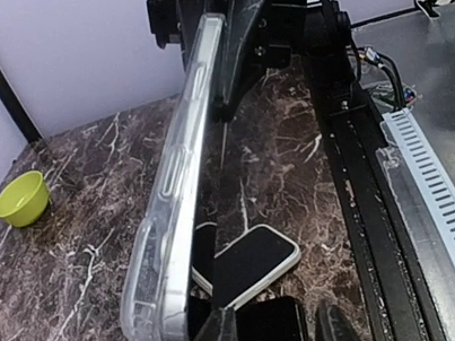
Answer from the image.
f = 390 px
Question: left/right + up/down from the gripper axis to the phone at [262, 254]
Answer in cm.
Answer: You'd move 0.9cm left and 19.5cm down.

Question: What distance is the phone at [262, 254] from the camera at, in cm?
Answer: Looks like 38.1cm.

